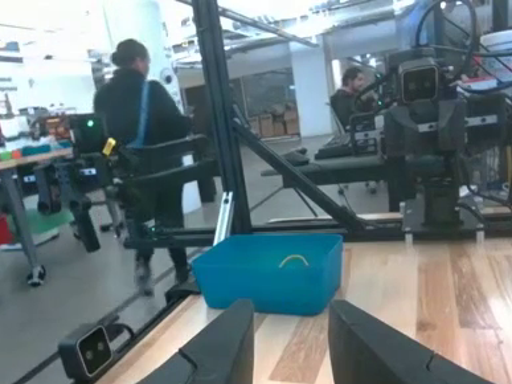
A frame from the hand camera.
Query: How far apart are the fingertips and the teal-blue bin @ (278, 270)?
Result: 410 mm
